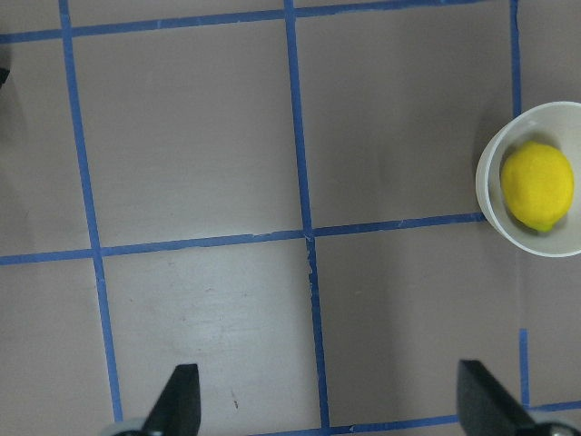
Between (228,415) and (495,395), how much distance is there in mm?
440

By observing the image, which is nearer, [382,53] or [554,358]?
[382,53]

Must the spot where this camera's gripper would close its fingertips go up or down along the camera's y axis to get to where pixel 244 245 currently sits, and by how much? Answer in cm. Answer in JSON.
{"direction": "up", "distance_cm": 2.8}

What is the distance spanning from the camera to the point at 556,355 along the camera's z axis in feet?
1.634

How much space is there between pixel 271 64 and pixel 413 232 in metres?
0.243

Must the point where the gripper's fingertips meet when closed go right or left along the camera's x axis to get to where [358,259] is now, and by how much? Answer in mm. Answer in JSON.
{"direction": "right", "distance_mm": 62}

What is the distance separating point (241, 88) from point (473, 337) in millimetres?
390

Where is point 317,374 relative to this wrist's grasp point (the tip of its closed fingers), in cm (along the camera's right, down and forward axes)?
(1.6, 12.4, 33.4)

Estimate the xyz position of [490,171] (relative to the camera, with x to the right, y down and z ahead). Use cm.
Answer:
(22.2, -5.5, 47.3)

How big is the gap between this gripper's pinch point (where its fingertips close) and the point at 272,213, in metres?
0.321

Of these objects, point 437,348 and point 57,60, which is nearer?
point 57,60

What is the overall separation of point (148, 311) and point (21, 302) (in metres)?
0.144

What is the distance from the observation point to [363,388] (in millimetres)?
497

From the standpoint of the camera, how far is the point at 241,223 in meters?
0.473

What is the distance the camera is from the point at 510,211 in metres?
0.475

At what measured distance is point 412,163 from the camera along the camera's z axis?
471 millimetres

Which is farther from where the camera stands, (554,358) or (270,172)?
(554,358)

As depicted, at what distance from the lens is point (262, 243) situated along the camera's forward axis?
18.75 inches

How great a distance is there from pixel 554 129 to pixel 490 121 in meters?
0.064

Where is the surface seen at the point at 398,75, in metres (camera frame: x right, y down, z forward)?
(0.115, -0.157, 0.461)

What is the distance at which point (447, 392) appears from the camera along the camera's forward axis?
19.68 inches

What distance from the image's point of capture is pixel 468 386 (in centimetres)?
13.4

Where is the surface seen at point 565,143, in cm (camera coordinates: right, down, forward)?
(29.6, -8.2, 45.7)

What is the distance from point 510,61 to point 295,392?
0.447 m

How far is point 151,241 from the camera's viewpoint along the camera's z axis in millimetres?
473
